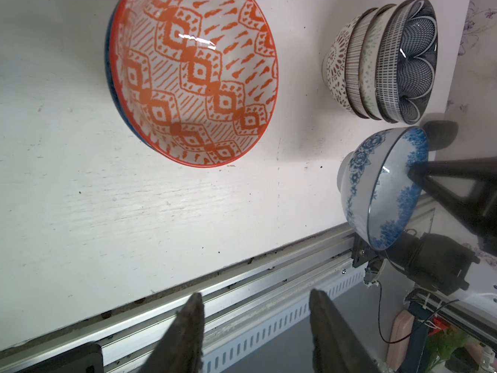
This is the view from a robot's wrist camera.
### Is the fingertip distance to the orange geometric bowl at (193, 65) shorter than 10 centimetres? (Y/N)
N

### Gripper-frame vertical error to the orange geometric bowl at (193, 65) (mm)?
up: 62

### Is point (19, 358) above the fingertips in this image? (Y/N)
N

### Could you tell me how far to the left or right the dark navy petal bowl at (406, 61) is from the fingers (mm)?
right: 174

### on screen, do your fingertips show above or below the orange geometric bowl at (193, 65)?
below

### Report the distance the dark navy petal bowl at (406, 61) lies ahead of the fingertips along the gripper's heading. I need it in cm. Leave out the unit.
25.5

